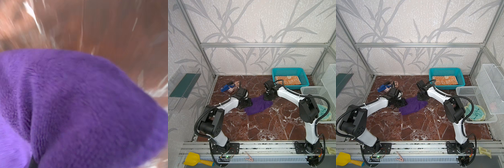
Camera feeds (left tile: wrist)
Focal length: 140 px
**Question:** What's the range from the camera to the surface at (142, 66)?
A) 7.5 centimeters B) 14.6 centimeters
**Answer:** B

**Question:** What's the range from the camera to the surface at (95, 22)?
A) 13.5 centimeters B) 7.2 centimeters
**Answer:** A

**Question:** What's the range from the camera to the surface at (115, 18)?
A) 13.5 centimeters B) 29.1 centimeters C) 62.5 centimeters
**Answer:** A

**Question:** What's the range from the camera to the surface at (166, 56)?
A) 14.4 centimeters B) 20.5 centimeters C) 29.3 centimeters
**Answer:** A

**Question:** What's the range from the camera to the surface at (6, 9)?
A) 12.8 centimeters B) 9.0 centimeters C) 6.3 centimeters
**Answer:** A

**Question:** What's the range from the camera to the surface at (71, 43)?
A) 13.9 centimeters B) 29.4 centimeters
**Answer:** A

